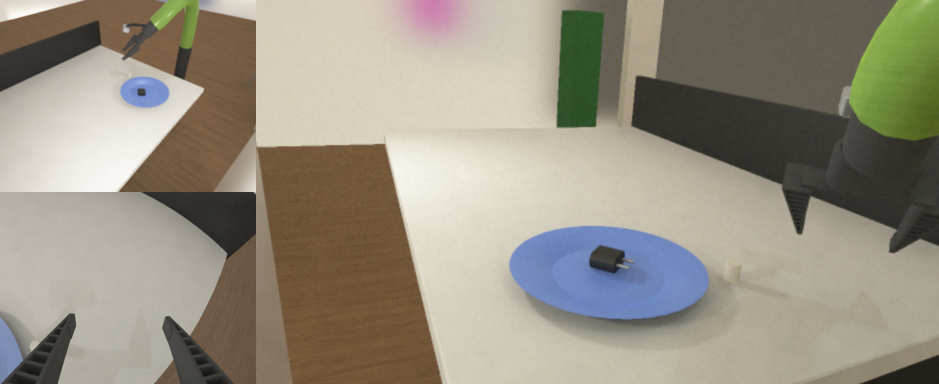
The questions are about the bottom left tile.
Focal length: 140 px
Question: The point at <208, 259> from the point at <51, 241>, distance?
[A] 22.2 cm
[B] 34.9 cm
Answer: B

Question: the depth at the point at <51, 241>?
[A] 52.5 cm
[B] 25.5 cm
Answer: B

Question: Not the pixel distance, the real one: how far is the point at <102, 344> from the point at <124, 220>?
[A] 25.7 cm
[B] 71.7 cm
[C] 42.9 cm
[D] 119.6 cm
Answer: A

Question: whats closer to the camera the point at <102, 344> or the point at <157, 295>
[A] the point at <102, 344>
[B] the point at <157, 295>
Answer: A

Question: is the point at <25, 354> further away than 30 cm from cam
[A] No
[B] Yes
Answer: A

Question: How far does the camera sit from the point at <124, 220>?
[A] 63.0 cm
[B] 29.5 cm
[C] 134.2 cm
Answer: B

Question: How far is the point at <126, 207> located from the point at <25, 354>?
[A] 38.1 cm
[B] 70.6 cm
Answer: A

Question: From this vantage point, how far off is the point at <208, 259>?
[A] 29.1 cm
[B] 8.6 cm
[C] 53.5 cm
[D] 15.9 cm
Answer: A

